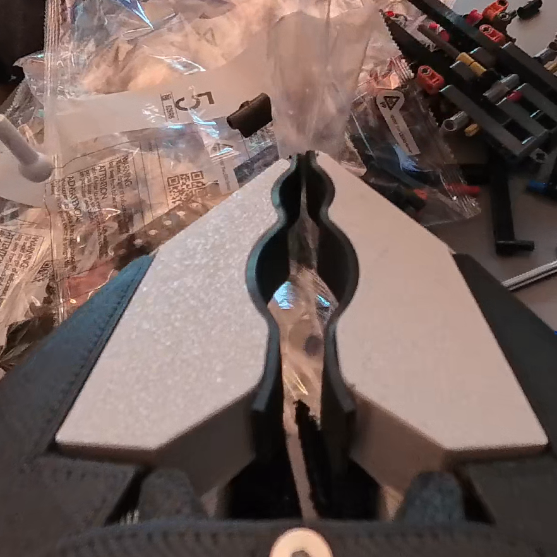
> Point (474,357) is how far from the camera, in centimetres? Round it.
~8 cm
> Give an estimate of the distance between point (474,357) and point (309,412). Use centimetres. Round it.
~13 cm
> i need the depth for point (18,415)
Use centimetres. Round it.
~7 cm
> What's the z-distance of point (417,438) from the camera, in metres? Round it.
~0.07 m
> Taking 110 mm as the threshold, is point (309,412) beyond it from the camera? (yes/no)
yes
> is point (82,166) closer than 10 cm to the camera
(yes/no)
no
